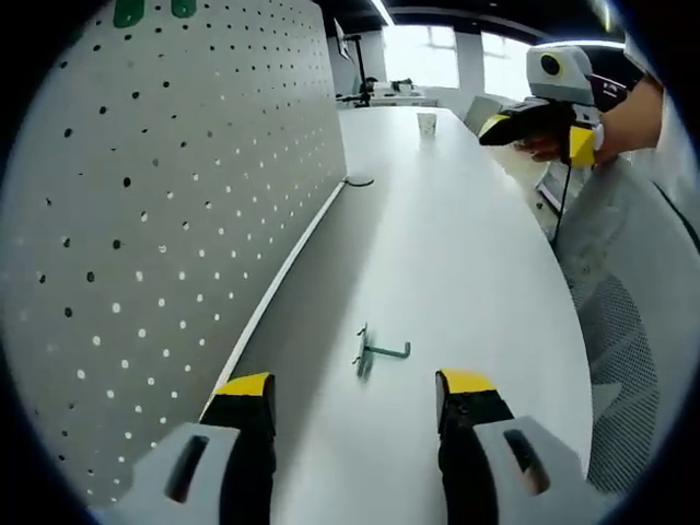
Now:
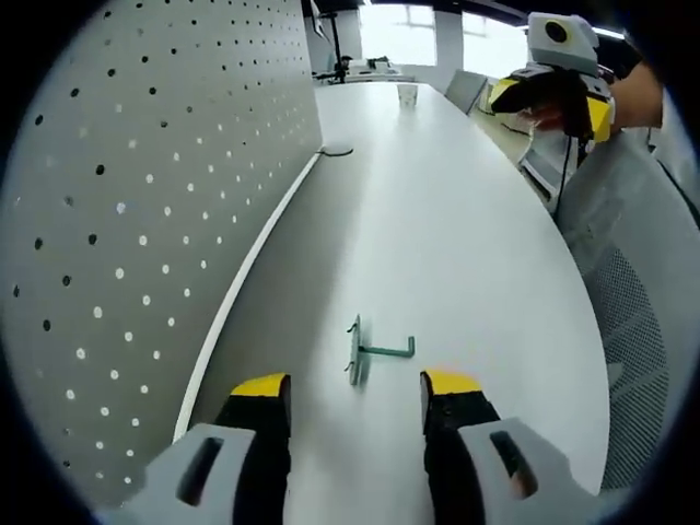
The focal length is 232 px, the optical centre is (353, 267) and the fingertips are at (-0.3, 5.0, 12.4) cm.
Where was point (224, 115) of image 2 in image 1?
[243, 138]
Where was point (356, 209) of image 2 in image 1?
[374, 234]
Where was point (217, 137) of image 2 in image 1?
[235, 159]
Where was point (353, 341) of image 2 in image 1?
[361, 343]
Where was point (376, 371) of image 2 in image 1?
[379, 369]
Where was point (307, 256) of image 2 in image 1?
[328, 275]
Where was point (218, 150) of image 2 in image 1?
[236, 171]
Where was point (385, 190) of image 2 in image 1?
[401, 219]
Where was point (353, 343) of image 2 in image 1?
[361, 344]
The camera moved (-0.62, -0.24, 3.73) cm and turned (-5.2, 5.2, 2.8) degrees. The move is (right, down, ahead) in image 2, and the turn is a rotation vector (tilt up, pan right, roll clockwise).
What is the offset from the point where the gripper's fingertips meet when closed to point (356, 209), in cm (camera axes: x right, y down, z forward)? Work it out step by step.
In image 1: (374, 234)
Lens distortion: small
With the camera's turn undone = (374, 234) rotated by (5.2, -5.2, -2.8) degrees = (351, 212)
Parallax in x = 351 - 356 = -5 px, too small to triangulate
Estimated depth ≈ 24.9 cm
Right of the camera = (x - centre x) · depth / focal length = (356 - 353) · 24.9 / 232 = 0.3 cm
Down from the camera = (y - centre y) · depth / focal length = (209 - 267) · 24.9 / 232 = -6.2 cm
Offset = (right, down, depth) - fingertips = (0.3, -6.2, 24.9) - (-0.3, 5.0, 12.4) = (0.6, -11.2, 12.5) cm
Would the fingertips close on that exact spot? no
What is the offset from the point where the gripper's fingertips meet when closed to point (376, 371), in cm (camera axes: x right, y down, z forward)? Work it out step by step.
In image 1: (379, 369)
Lens distortion: too large to triangulate
Estimated depth ≈ 13.9 cm
Right of the camera ≈ 1.5 cm
Down from the camera ≈ 6.7 cm
Offset = (right, down, depth) - fingertips = (1.5, 6.7, 13.9) - (-0.3, 5.0, 12.4) = (1.8, 1.7, 1.5) cm
Would the fingertips close on that exact spot? maybe
